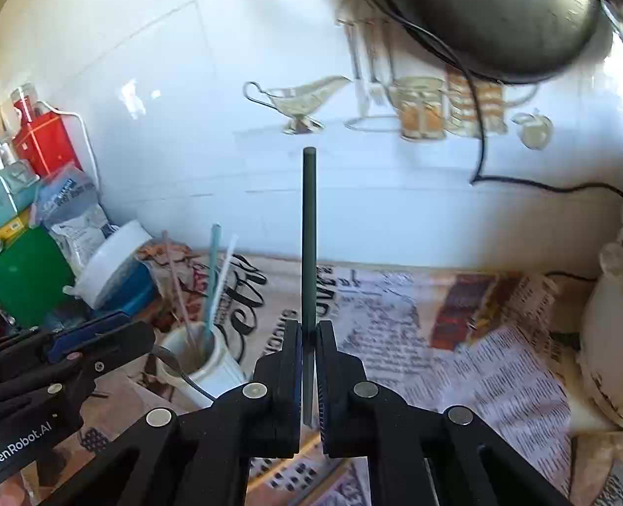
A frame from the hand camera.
Operator: If you measured from the camera, would the spot at (93, 451) or the spot at (396, 8) be closer?
A) the spot at (396, 8)
B) the spot at (93, 451)
Robot: A)
Operator: At what distance from the camera does the spot at (204, 86) appear?
A) 21.0 cm
B) 12.7 cm
C) 34.7 cm
D) 7.7 cm
Robot: C)
Operator: The spot at (426, 326) is how far from the camera?
A) 6.7 cm
B) 22.2 cm
C) 12.2 cm
D) 40.4 cm
Robot: D)
